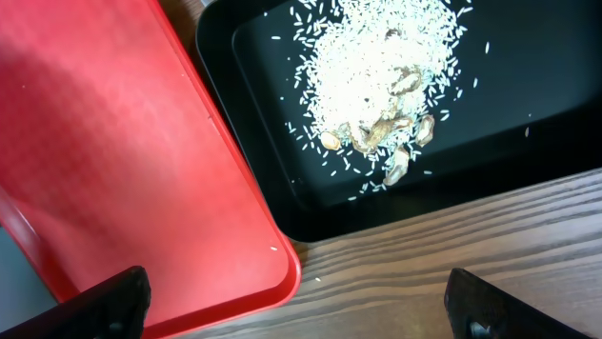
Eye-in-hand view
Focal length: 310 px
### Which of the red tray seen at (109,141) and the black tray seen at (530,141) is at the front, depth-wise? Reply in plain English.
The black tray is nearer.

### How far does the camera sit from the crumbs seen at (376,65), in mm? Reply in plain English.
Close to 223 millimeters.

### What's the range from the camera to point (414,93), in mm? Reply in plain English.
The depth is 227 millimeters.

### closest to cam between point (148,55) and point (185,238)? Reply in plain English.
Point (148,55), I think.

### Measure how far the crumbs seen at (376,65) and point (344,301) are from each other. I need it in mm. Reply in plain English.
They're about 220 millimeters apart.

